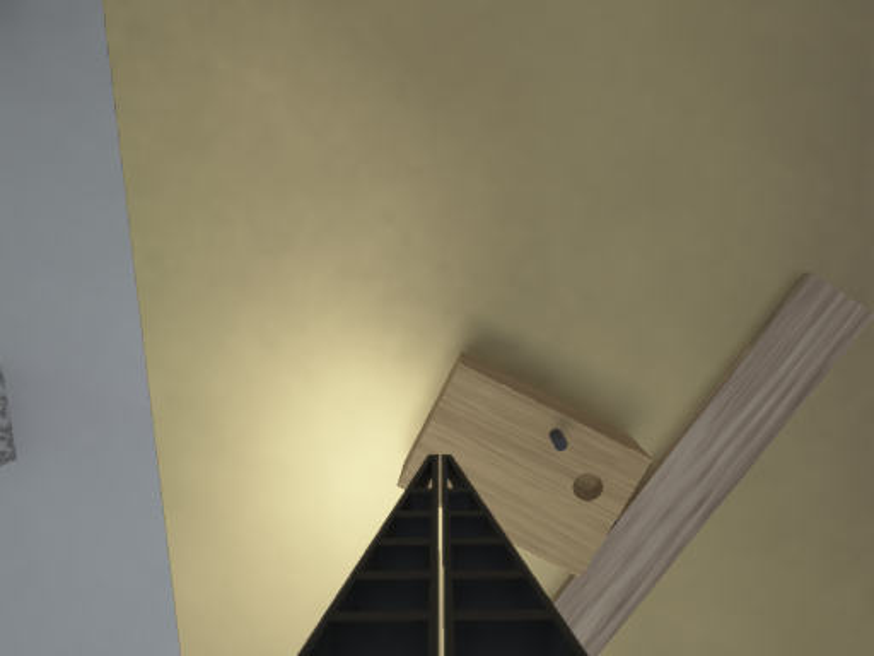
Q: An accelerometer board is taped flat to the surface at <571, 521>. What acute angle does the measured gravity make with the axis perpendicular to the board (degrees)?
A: 0
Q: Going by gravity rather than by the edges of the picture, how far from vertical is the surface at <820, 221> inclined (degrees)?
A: 90
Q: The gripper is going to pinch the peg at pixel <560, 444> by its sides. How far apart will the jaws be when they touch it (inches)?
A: 0.2
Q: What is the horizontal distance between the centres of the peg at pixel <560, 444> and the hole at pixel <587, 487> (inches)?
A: 1.0
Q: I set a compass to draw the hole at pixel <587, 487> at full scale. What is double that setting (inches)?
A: 0.5
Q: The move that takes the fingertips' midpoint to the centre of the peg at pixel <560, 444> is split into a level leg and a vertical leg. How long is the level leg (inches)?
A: 1.7
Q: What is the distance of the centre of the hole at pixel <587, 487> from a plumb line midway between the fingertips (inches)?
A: 2.4
